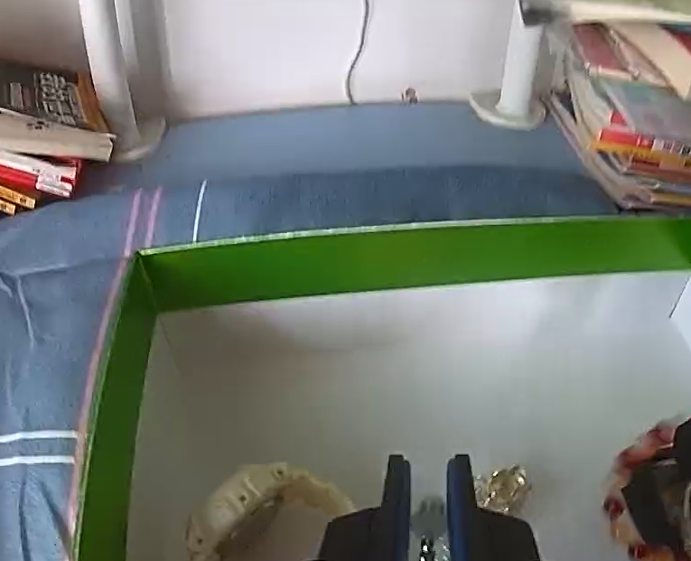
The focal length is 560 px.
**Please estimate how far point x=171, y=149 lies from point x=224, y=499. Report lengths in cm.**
34.6

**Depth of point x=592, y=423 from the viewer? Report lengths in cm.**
22.9

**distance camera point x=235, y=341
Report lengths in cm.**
25.0

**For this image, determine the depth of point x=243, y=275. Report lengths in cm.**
22.9

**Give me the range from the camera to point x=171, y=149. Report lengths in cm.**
44.3

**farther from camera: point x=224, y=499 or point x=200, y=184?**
point x=200, y=184

